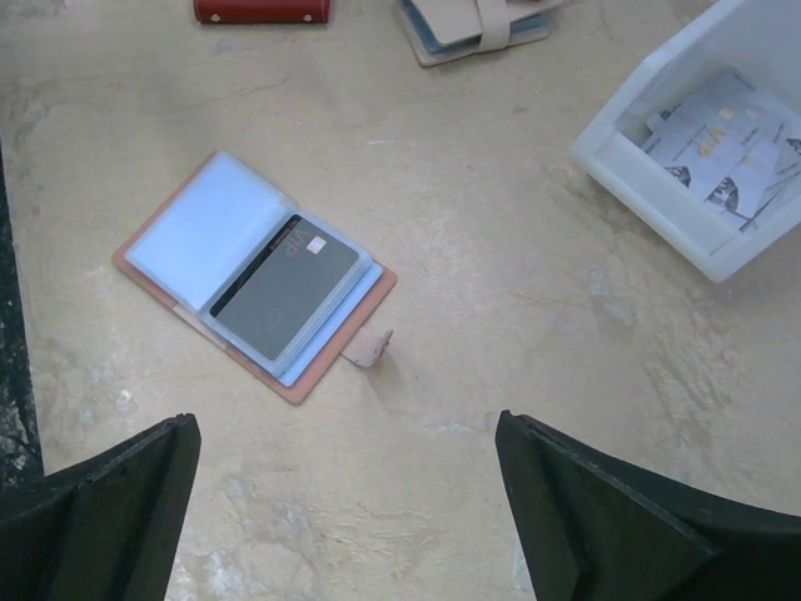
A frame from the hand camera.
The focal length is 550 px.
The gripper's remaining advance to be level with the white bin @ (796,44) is 28.8 cm.
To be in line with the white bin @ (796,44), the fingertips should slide 29.6 cm to the right.
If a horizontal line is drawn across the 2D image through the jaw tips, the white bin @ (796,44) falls above it.
